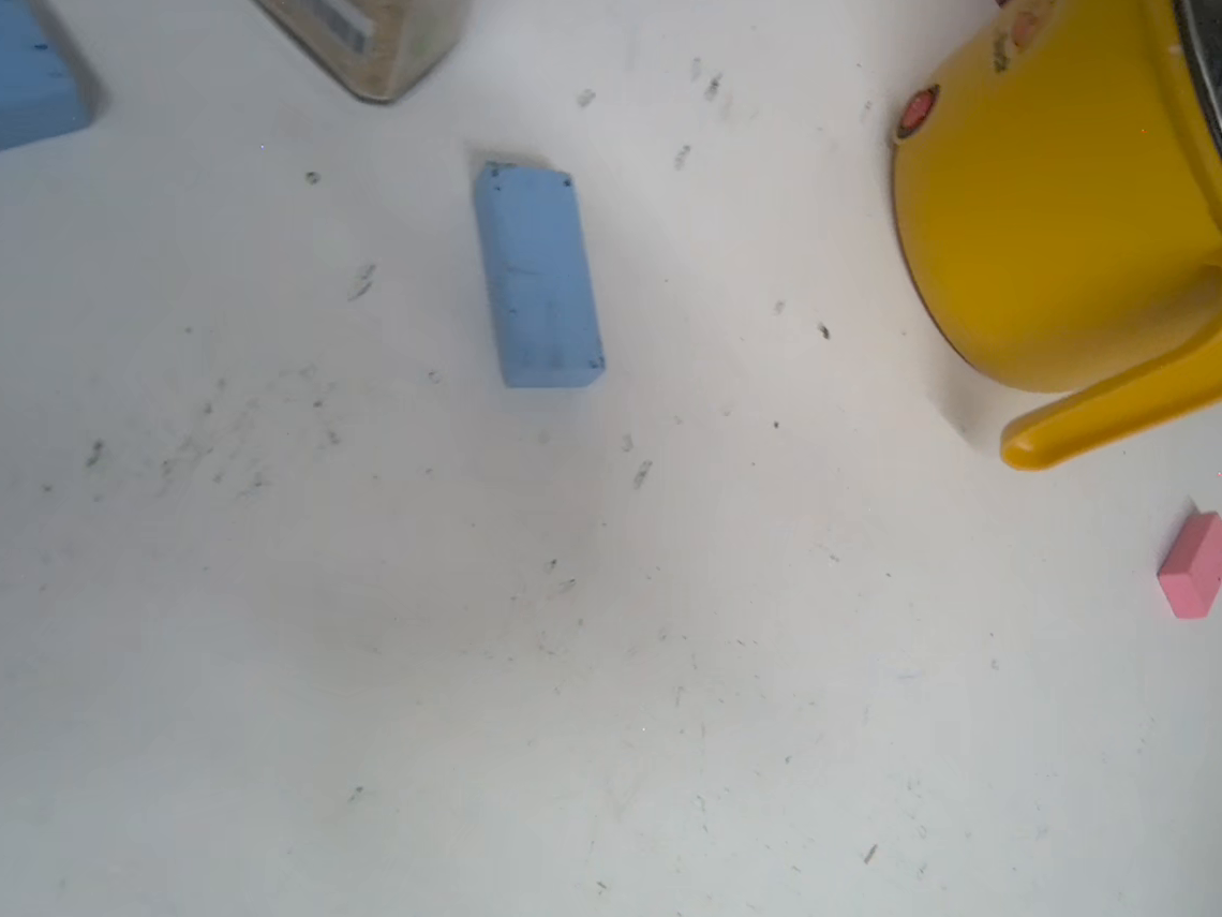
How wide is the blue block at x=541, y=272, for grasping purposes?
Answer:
Around 0.032 metres across.
